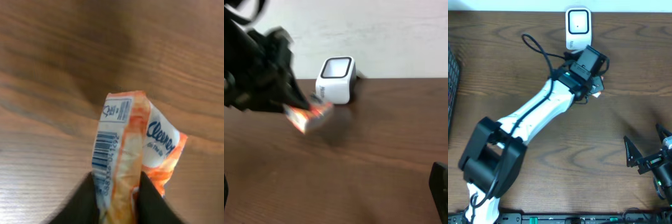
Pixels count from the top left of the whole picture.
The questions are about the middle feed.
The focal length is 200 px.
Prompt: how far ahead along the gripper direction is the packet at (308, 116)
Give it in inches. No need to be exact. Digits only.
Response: 7

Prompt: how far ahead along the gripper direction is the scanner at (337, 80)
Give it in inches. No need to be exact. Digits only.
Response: 16

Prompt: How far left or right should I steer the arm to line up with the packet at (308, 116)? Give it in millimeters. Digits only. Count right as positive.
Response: -23

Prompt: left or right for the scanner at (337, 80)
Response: right

